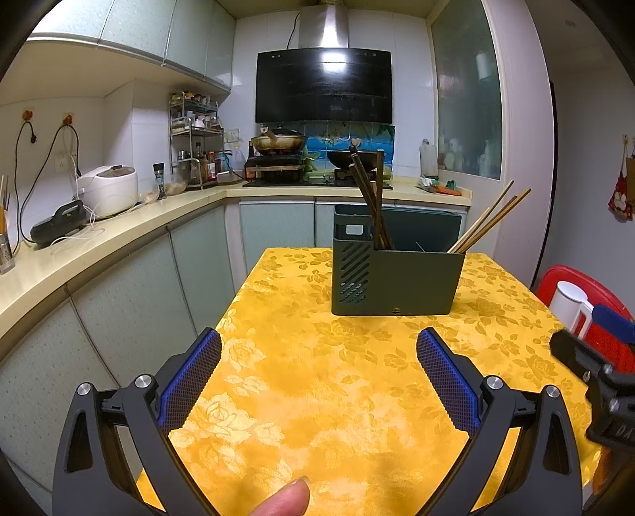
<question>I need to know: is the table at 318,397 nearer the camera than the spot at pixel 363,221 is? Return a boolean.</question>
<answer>true</answer>
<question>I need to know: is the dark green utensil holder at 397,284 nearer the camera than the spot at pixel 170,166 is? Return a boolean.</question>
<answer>true</answer>
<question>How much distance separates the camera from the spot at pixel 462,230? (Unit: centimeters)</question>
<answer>106</answer>
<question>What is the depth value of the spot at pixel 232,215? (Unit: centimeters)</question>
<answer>114</answer>
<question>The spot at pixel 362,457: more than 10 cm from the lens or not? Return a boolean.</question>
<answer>true</answer>
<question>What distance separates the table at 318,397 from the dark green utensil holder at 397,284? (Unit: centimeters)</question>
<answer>20</answer>
